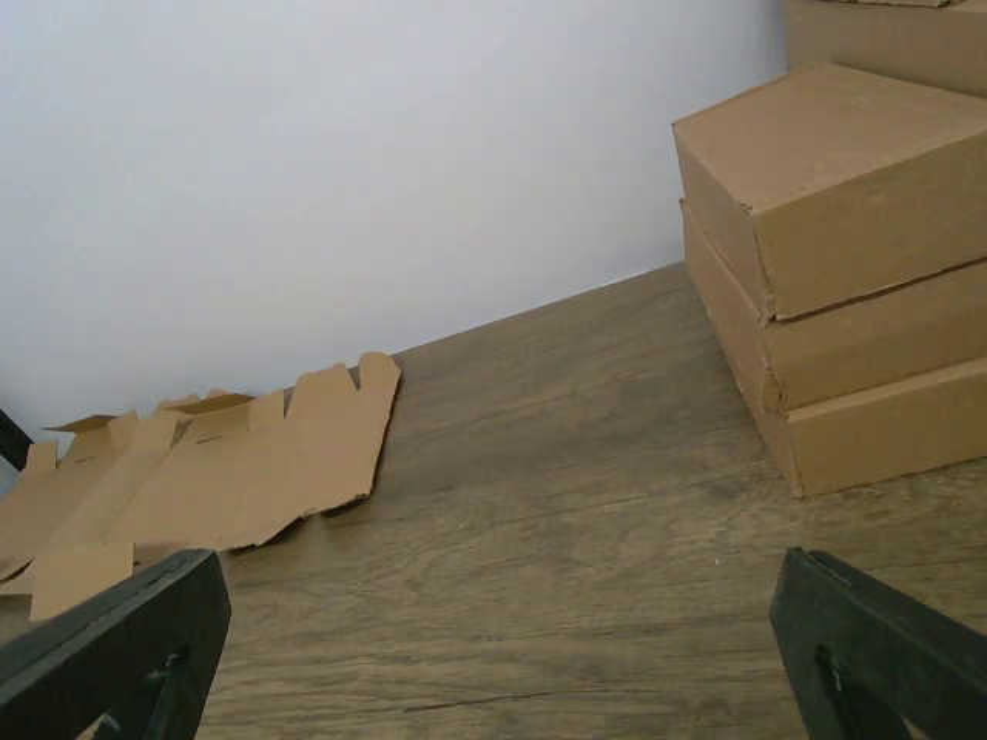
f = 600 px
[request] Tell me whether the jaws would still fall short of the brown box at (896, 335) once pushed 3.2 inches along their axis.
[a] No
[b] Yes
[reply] [b]
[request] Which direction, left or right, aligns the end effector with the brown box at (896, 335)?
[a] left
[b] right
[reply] [b]
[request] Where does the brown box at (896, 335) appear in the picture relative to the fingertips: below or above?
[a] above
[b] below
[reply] [a]
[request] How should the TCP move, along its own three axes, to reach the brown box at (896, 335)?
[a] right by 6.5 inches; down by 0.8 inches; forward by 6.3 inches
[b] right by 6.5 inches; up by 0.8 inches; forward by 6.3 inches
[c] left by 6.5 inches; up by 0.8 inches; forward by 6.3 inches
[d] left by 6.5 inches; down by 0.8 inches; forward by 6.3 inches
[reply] [a]
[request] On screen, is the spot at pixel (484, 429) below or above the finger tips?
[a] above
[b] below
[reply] [a]
